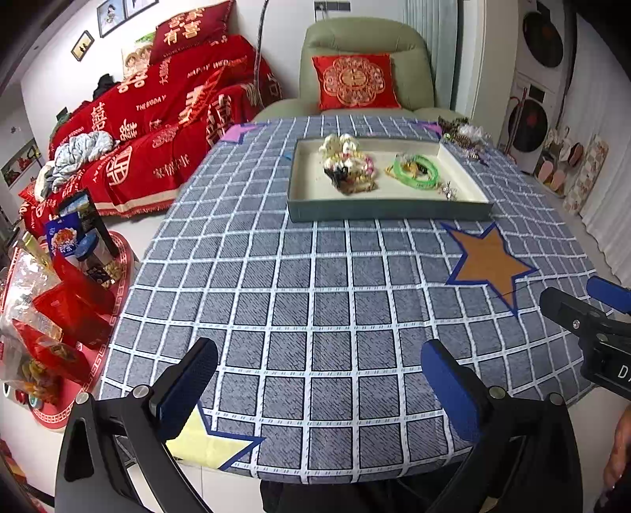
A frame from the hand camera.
the point at column 353, row 95 depth: 95 cm
the point at column 414, row 305 camera range: 23 cm
more remote of the point at column 237, row 122 and the point at column 275, row 341: The point at column 237, row 122
distance camera to the point at column 330, row 63: 93 cm
d(the point at column 330, row 63, the point at column 353, row 95): 25 cm
the point at column 245, row 205 camera range: 34 cm
depth reading for the point at column 396, row 311: 22 cm
